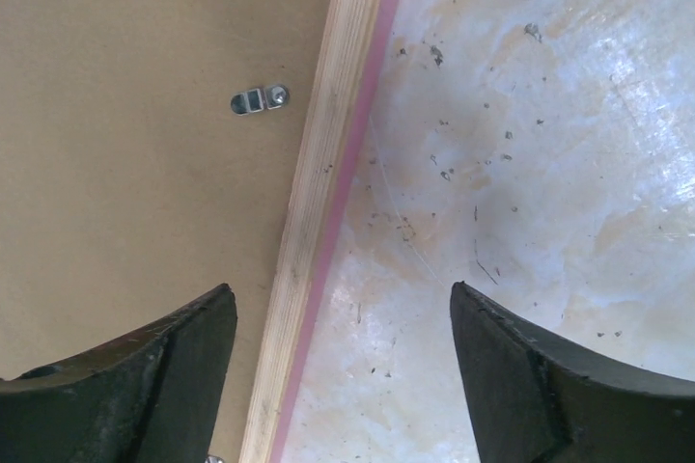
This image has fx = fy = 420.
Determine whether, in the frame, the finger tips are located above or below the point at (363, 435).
above

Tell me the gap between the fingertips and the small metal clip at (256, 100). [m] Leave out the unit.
0.079

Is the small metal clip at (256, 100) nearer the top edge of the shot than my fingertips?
yes

